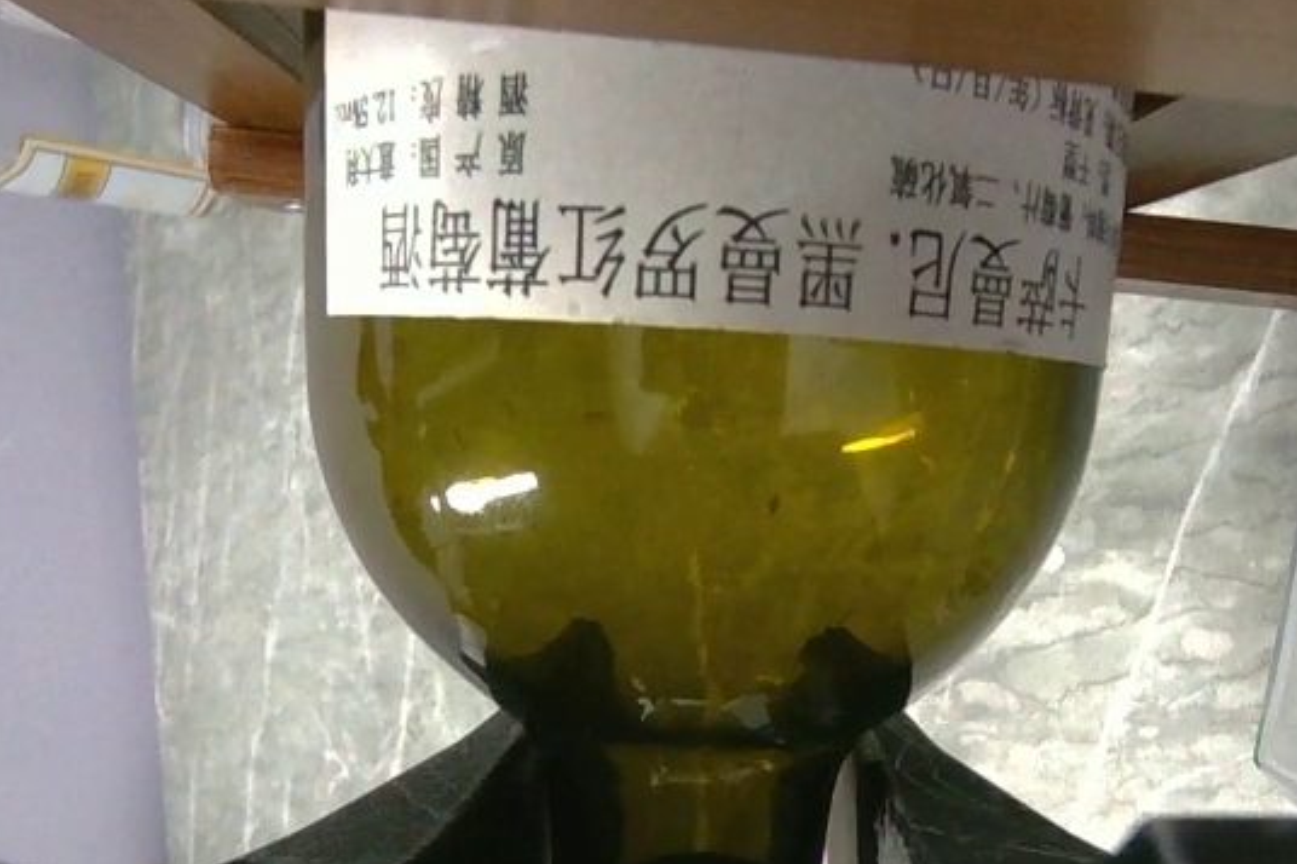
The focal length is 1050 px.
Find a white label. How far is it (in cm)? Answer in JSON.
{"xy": [715, 180], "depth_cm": 7.2}
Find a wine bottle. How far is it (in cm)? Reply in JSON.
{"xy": [702, 519], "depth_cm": 8.2}
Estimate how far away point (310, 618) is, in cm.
50.5
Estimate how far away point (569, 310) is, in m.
0.076
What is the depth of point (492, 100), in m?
0.072
